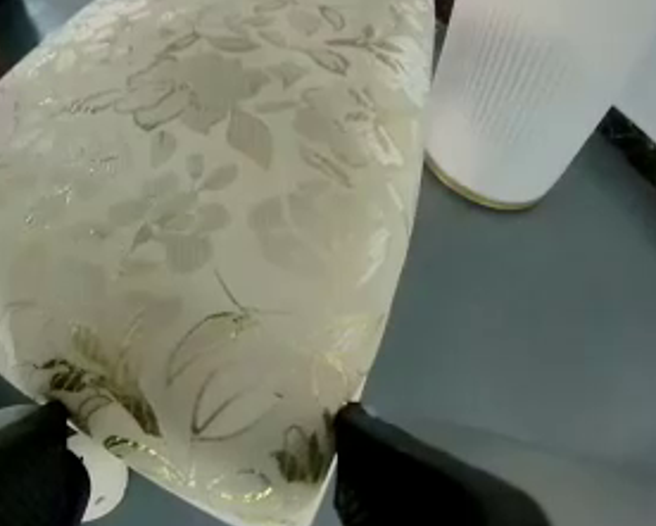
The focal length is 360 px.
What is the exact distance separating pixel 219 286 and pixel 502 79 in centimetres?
51.4

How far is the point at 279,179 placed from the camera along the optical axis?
115 millimetres

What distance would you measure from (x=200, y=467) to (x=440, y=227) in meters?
0.584

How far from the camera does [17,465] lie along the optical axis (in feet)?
0.162

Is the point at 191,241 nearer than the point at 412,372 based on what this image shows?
Yes

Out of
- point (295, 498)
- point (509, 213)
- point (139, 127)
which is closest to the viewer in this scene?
point (295, 498)

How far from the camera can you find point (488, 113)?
0.503 meters

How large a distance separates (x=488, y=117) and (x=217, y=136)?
1.648ft

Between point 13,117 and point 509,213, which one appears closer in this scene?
point 13,117

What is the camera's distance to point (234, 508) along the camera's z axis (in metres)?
0.083

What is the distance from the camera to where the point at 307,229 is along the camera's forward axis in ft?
0.363

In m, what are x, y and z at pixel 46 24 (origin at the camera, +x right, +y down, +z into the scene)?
(-0.993, -0.910, 0.887)

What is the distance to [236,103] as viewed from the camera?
12.3 centimetres

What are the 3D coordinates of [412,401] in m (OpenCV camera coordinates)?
(0.118, 0.182, 0.492)

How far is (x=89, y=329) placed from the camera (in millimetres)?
85

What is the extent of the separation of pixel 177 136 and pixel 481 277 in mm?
556

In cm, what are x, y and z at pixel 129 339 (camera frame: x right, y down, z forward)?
(-5.3, 2.2, 8.7)

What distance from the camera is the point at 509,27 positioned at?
1.338 ft

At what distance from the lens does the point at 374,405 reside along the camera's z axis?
1.582 feet

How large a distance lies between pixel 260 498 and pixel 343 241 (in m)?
0.075

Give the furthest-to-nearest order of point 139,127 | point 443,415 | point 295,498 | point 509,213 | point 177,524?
point 509,213, point 443,415, point 177,524, point 139,127, point 295,498

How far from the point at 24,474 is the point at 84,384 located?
0.033m

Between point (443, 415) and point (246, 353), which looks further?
point (443, 415)
